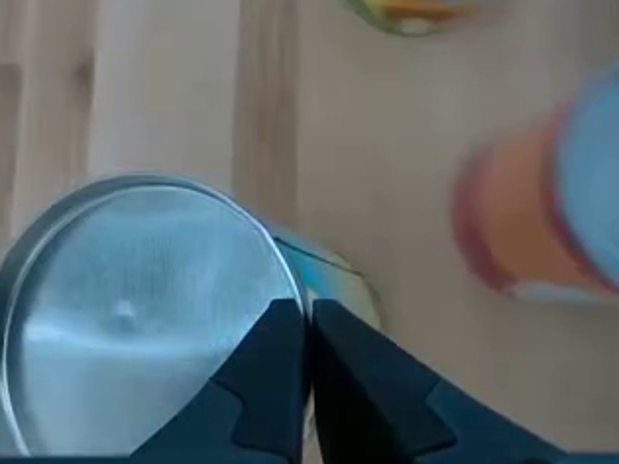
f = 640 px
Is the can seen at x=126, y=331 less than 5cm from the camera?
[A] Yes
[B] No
[B] No
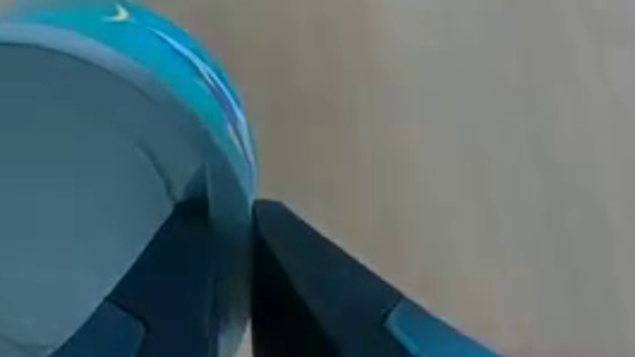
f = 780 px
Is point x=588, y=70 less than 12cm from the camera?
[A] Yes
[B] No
[B] No
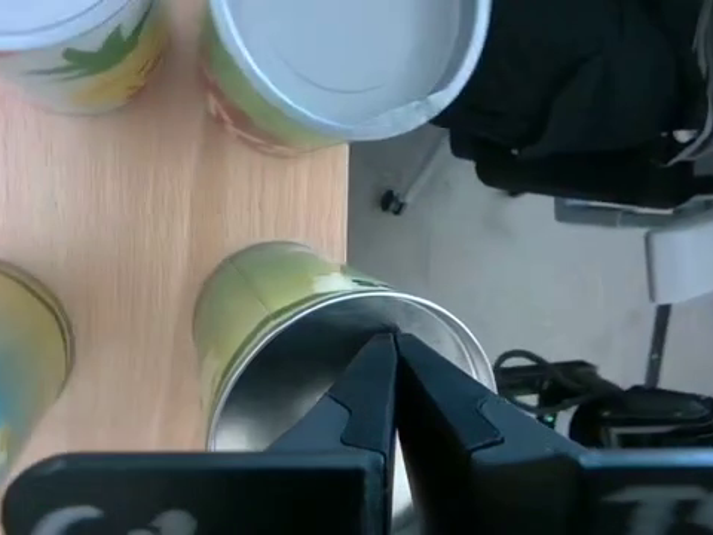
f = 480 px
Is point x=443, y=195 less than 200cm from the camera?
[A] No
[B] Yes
[B] Yes
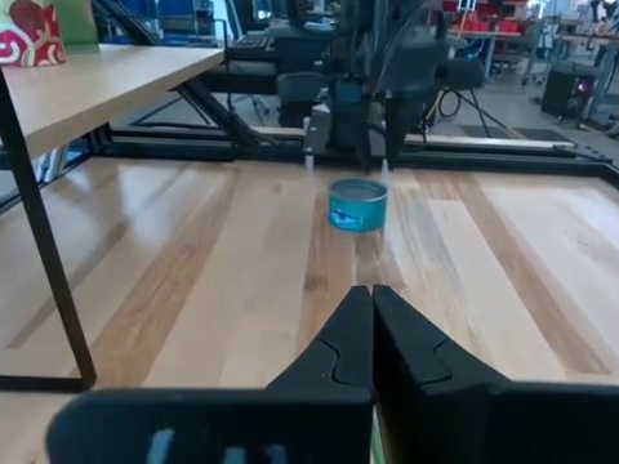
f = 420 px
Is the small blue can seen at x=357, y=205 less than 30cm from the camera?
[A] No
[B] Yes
[A] No
